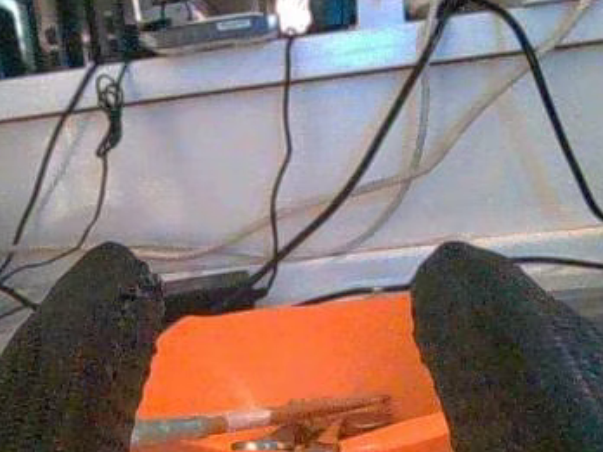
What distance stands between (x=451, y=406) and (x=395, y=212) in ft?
1.844

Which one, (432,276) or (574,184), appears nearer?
(432,276)

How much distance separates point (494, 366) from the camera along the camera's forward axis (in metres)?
0.080

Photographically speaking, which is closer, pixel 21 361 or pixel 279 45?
pixel 21 361

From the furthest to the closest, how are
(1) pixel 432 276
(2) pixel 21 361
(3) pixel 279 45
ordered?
1. (3) pixel 279 45
2. (1) pixel 432 276
3. (2) pixel 21 361

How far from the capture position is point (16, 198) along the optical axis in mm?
649

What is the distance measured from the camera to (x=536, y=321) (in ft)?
0.259

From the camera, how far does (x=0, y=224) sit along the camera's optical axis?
2.143ft

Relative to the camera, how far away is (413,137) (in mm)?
627

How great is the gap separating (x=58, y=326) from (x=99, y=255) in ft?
0.069

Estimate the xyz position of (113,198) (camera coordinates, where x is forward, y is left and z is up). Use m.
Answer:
(0.648, 0.178, 0.026)

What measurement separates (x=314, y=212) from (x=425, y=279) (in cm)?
53.4

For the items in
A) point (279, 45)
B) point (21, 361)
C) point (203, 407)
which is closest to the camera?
point (21, 361)

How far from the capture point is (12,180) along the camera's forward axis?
2.119ft

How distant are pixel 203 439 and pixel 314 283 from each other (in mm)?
380

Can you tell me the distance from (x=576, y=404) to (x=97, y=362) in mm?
48

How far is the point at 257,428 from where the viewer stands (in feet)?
0.958

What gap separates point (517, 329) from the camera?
0.257 feet

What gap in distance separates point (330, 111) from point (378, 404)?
320 mm

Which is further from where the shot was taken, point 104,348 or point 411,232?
point 411,232

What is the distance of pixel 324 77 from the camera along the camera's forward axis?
0.624 meters

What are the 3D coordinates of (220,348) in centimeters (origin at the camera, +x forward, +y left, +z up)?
(41.3, 4.8, -7.4)

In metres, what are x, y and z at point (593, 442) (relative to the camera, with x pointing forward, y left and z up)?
(0.064, -0.026, -0.019)
